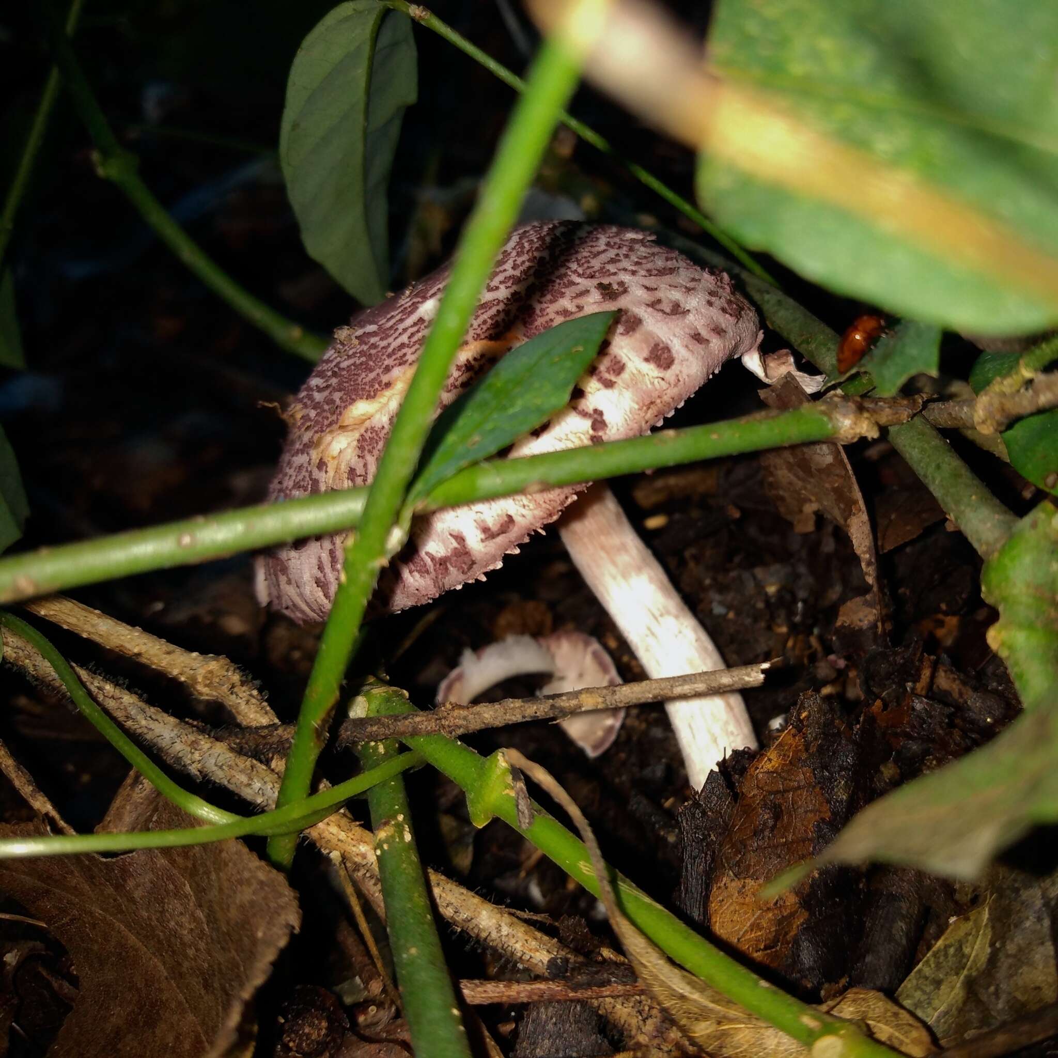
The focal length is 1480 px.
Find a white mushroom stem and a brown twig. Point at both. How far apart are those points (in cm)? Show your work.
White mushroom stem: pixel (654, 627), depth ≈ 27.6 cm
Brown twig: pixel (549, 706), depth ≈ 21.8 cm
Offset across the image ≈ 2.2 cm
Depth offset = 27.6 - 21.8 = 5.8 cm
Distance = sqrt(offset across the image^2 + depth offset^2) = sqrt(2.2^2 + 5.8^2) = 6.2 cm
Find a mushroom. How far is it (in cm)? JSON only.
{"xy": [600, 407], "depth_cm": 22.6}
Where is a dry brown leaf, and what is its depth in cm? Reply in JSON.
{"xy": [784, 840], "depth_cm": 23.6}
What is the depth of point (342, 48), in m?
0.255
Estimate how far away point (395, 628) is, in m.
0.309
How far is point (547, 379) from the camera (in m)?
0.190
